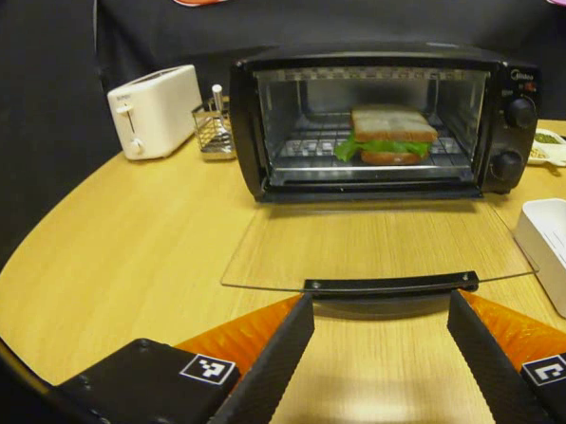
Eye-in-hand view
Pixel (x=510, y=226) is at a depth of 254 millimetres.
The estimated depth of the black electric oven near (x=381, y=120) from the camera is 323 millimetres.
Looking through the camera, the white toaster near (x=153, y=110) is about 465 millimetres away.
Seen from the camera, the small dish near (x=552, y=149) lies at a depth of 324 millimetres.
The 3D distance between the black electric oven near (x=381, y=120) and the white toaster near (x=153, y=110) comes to 380 millimetres.
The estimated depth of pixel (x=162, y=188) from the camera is 441 millimetres.
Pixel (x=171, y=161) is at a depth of 513 millimetres.
